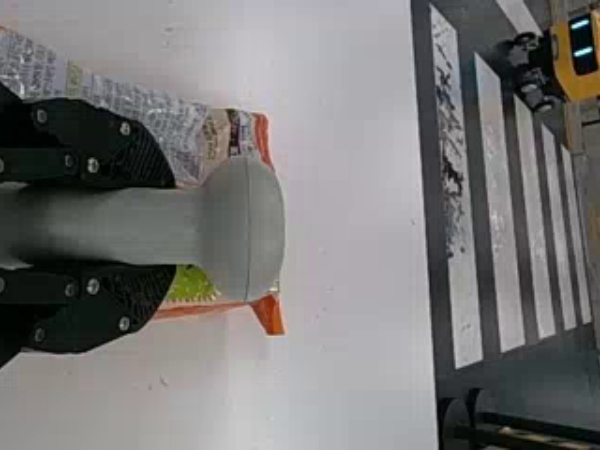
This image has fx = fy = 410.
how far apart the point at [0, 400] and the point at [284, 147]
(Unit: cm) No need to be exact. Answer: 28cm
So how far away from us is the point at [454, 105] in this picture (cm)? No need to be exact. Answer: 270cm
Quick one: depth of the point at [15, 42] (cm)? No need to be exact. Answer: 19cm
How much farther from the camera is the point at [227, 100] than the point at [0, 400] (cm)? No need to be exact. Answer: 13cm
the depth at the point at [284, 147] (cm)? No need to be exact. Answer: 38cm
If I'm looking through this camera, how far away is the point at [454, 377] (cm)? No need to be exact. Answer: 223cm
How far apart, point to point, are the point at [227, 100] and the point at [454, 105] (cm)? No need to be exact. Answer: 269cm
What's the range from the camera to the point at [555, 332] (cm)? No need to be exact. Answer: 386cm
